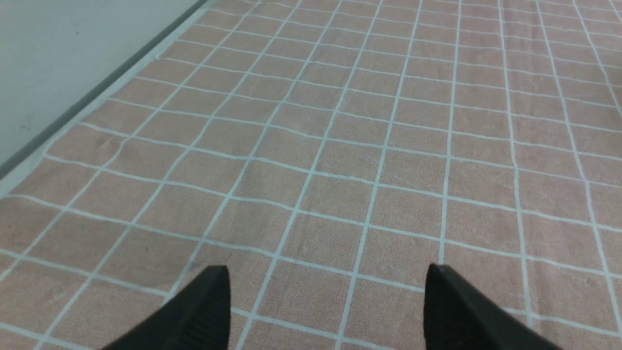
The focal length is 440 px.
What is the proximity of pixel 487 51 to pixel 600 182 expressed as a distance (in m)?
0.196

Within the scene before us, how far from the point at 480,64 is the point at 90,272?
1.265 ft

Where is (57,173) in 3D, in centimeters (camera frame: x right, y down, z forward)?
(-17.8, -0.5, 30.8)

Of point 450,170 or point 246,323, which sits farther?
point 450,170

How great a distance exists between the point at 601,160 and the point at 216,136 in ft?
0.971

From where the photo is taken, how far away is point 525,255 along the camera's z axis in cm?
26.7

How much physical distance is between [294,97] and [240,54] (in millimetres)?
96

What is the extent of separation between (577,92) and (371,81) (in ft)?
0.621

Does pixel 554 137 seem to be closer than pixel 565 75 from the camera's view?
Yes

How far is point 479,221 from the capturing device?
285 millimetres

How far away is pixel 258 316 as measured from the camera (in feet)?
0.761

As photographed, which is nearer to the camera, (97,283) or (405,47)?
(97,283)

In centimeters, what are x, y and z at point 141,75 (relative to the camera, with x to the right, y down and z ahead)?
(-15.9, -9.8, 40.8)

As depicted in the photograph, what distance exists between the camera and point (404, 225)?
11.07 inches

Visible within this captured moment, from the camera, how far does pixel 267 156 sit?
32.7cm

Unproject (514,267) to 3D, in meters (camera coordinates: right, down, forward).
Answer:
(0.118, 0.051, 0.260)

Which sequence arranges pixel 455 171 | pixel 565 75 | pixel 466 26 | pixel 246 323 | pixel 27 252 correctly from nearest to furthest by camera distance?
1. pixel 246 323
2. pixel 27 252
3. pixel 455 171
4. pixel 565 75
5. pixel 466 26

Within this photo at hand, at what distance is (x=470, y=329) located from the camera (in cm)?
8.7

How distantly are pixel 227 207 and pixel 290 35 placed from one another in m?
0.258

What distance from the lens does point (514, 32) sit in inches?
19.44

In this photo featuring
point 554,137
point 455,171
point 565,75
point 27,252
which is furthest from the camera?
point 565,75

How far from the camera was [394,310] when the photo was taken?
23.7cm

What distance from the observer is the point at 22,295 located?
0.780 feet
